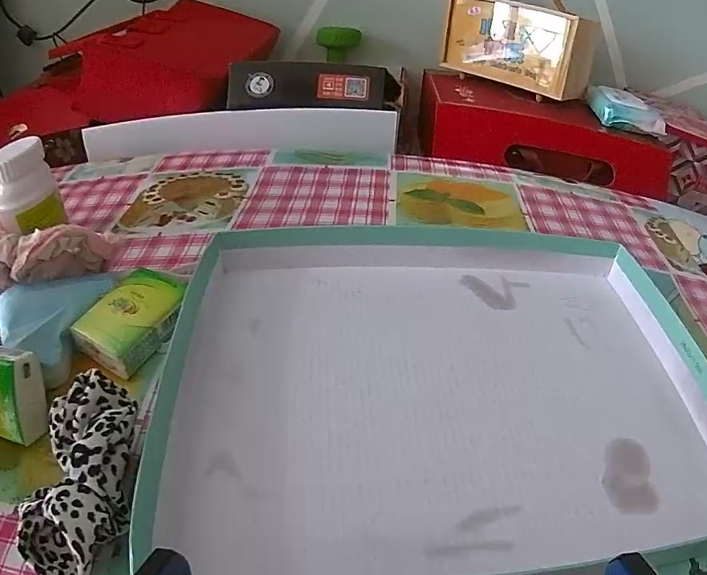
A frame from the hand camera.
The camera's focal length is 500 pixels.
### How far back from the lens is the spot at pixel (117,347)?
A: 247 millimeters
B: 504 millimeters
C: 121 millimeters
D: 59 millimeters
A

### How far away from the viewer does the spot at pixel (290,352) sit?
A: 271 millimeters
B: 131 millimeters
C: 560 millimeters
A

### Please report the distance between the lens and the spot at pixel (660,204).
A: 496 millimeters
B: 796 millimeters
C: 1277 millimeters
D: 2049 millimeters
A

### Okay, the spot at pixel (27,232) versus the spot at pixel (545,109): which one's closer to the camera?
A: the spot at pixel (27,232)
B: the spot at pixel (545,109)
A

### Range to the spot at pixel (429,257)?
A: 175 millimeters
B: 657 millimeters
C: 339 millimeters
C

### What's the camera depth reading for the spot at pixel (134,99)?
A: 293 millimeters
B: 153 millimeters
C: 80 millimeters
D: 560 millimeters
D

